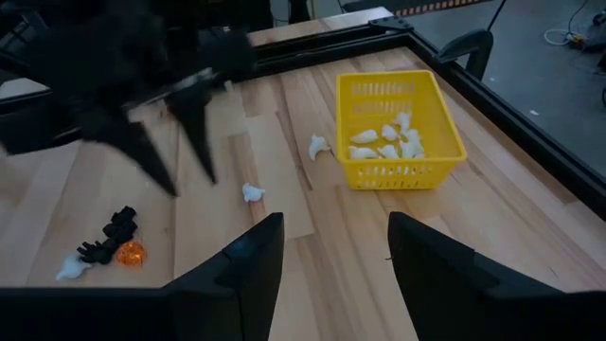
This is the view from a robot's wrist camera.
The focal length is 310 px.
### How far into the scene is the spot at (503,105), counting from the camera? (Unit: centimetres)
36.6 centimetres

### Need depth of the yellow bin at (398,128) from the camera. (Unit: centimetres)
37.6 centimetres

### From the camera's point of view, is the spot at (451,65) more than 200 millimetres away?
Yep

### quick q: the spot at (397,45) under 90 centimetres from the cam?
Yep

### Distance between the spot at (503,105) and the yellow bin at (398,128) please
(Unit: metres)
0.127 metres

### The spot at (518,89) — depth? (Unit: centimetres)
172.9 centimetres

